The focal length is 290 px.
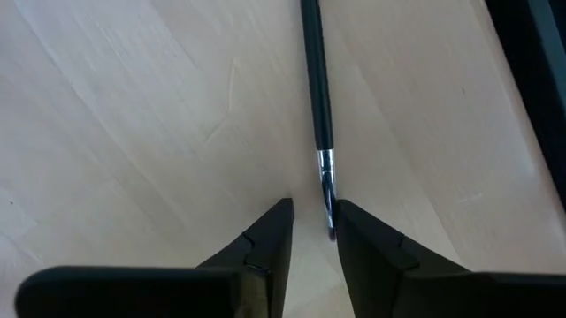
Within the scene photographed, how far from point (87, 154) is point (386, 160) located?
0.103 meters

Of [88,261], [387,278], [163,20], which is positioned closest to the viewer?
[387,278]

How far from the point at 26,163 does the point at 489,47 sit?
15.8 centimetres

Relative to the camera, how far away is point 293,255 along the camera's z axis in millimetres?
110

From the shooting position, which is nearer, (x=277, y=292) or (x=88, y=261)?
(x=277, y=292)

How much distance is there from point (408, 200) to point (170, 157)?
87mm

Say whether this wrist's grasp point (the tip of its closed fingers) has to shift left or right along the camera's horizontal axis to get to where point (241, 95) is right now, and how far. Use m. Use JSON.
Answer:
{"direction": "left", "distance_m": 0.024}

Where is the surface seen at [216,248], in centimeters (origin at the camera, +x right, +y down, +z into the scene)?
(-2.6, 3.3, 10.8)

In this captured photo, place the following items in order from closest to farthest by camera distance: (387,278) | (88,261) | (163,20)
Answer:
(387,278) < (163,20) < (88,261)

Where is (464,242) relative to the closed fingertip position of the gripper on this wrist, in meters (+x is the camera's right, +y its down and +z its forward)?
(0.061, 0.013, 0.003)

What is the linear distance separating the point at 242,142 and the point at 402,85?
2.22 inches

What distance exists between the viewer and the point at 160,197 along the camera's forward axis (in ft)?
0.332

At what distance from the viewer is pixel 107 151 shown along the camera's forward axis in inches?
3.77

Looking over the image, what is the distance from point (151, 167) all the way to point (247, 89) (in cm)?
4.2

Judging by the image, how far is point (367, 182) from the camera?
0.338 feet

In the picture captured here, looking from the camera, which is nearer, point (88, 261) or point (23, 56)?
point (23, 56)

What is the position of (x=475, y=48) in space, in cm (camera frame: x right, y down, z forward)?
(6.1, -3.7, 9.2)

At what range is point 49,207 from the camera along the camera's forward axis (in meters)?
0.100

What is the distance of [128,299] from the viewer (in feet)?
0.118

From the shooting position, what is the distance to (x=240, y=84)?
92 millimetres

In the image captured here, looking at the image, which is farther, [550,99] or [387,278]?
[550,99]

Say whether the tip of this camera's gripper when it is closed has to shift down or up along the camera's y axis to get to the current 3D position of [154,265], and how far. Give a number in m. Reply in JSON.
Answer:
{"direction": "down", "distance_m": 0.021}

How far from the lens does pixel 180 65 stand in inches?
3.51

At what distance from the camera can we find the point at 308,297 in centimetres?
11.6

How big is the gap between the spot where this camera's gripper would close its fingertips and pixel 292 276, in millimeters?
28

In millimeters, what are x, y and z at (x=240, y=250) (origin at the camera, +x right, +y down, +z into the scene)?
(-10, 20, 66)

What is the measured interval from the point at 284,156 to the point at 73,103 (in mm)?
70
